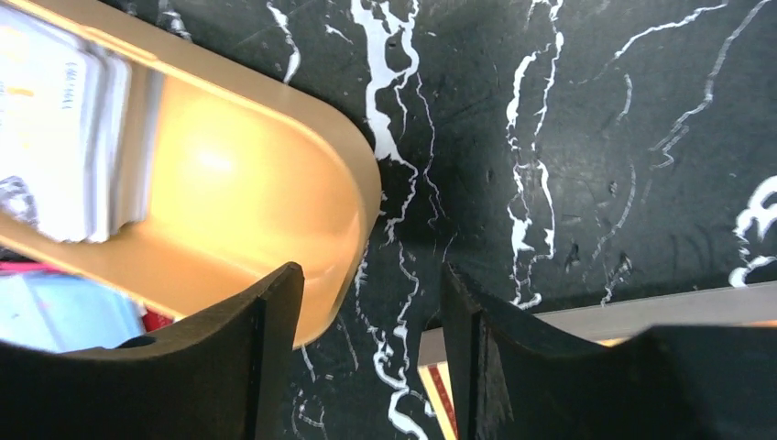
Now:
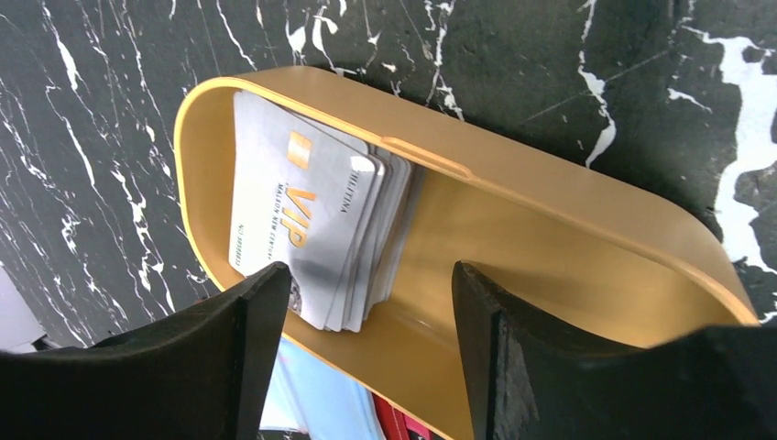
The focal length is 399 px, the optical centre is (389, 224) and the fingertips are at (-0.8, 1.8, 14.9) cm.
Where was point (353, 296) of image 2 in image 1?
[93, 202]
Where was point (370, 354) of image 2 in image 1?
[122, 261]
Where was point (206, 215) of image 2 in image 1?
out of view
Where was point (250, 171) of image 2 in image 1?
out of view
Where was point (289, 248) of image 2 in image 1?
[13, 151]
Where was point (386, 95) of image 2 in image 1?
[114, 10]
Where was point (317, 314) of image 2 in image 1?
[54, 224]
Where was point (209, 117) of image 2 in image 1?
out of view
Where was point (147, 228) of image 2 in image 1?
out of view
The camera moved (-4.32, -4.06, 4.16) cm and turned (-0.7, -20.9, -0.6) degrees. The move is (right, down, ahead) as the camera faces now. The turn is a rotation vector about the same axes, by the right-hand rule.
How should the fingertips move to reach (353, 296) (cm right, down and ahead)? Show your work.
In image 1: (93, 202)
Lens distortion: small
Corrected for the turn = (93, 202) rotated by (0.7, 20.9, 0.6) degrees = (277, 199)
Disparity in y = 199 - 296 = -97 px
Pixels from centre = 199 - 224 = -25 px
Depth = (focal length * move down - pixels from centre * move ahead) / disparity = (399 * (-4.06) - (-25) * 4.16) / (-97) = (-1619.94 - (-104)) / (-97) = -1515.94 / (-97) = 15.6 cm
Right of the camera = (x - centre x) * depth / focal length = (353 - 389) * 15.6 / 399 = -1.4 cm
Down from the camera = (y - centre y) * depth / focal length = (296 - 224) * 15.6 / 399 = 2.8 cm
From the fingertips = (right, down, depth) - fingertips = (-1.4, 2.8, 15.6) - (-0.8, 1.8, 14.9) = (-0.6, 1.0, 0.7) cm
Between the fingers? maybe
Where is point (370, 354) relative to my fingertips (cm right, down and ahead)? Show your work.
In image 1: (122, 261)
Lens distortion: small
Corrected for the turn = (122, 261) rotated by (0.7, 20.9, 0.6) degrees = (298, 249)
Disparity in y = 249 - 354 = -105 px
Pixels from centre = 249 - 224 = 25 px
Depth = (focal length * move down - pixels from centre * move ahead) / disparity = (399 * (-4.06) - 25 * 4.16) / (-105) = (-1619.94 - 104) / (-105) = -1723.94 / (-105) = 16.4 cm
Right of the camera = (x - centre x) * depth / focal length = (370 - 389) * 16.4 / 399 = -0.8 cm
Down from the camera = (y - centre y) * depth / focal length = (354 - 224) * 16.4 / 399 = 5.3 cm
From the fingertips = (right, down, depth) - fingertips = (-0.8, 5.3, 16.4) - (-0.8, 1.8, 14.9) = (0.0, 3.5, 1.5) cm
Between the fingers? no
